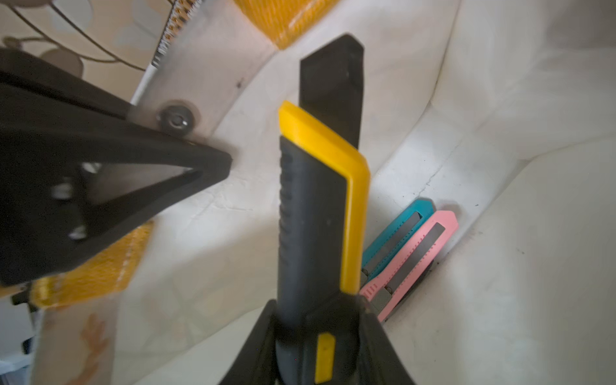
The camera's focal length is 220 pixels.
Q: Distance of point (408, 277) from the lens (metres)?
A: About 0.246 metres.
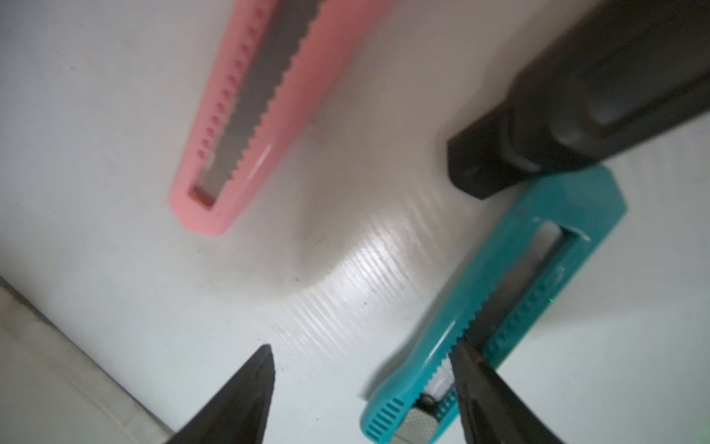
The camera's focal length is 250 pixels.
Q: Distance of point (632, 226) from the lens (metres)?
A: About 0.075 metres.
